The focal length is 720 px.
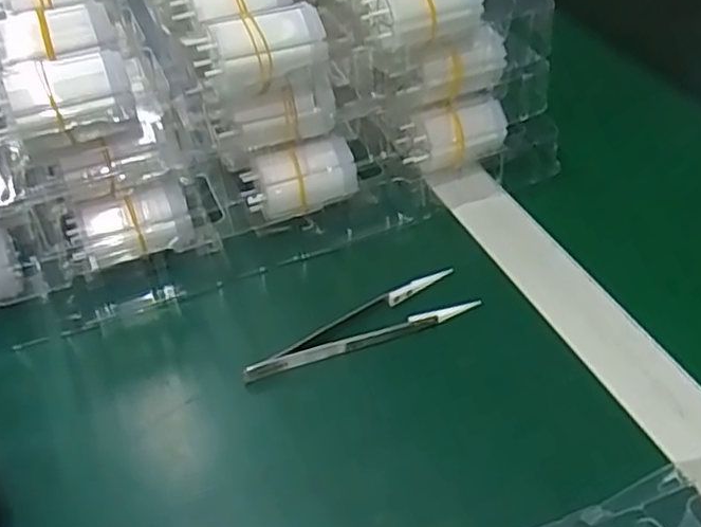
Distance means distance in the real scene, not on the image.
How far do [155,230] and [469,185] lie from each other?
0.194 metres

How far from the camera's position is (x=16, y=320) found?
36.6cm

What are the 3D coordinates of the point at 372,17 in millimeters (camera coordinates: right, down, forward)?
(12, -133, 385)

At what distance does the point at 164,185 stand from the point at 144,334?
0.288ft

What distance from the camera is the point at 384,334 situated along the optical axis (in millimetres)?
363

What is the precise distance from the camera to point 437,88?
0.419 m

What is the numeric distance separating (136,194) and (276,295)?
0.312 ft

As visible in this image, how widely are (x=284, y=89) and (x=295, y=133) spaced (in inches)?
1.54

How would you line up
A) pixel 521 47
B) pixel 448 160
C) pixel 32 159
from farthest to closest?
pixel 448 160 > pixel 521 47 > pixel 32 159

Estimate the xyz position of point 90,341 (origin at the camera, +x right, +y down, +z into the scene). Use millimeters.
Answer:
(-139, 41, 384)

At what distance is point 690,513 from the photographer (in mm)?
279

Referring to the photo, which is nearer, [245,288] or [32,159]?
[32,159]

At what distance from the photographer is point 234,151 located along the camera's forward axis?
0.410 m

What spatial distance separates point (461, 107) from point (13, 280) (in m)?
0.272

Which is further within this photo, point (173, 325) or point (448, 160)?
point (448, 160)

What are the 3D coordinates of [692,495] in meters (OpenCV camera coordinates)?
(0.130, 0.088, 0.281)

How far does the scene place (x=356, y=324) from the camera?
0.364 m

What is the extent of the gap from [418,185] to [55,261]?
21.1cm

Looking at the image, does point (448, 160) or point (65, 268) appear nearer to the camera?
point (65, 268)

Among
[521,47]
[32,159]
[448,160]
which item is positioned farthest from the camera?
[448,160]

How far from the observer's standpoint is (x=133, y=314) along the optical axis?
1.247 ft

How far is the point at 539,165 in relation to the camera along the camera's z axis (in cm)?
44.6

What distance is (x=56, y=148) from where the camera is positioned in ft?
1.149
